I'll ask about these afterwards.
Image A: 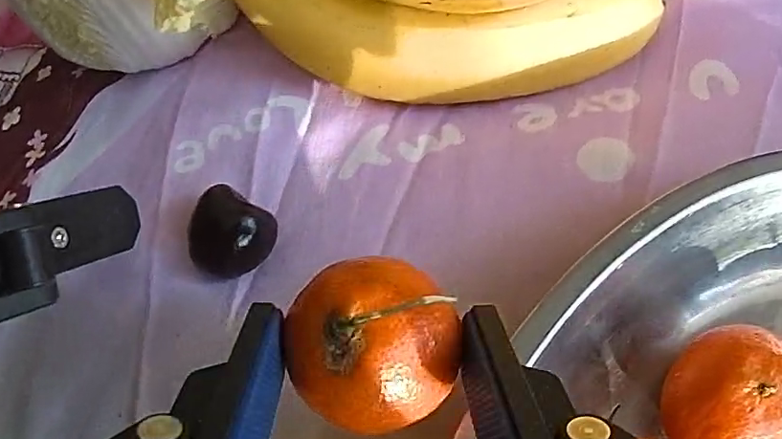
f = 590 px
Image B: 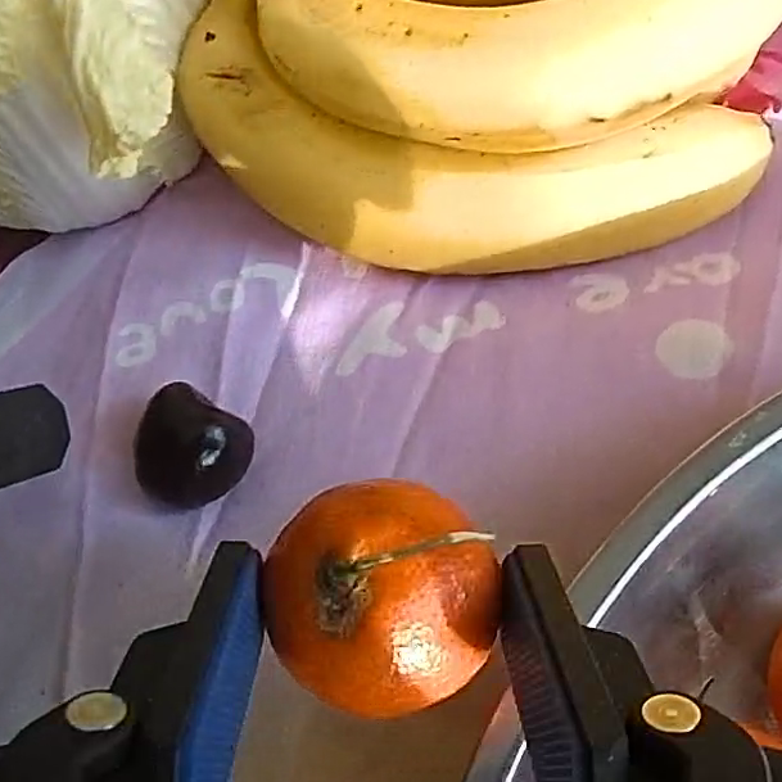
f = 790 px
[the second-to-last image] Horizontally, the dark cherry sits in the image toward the left.
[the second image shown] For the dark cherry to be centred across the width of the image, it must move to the right.
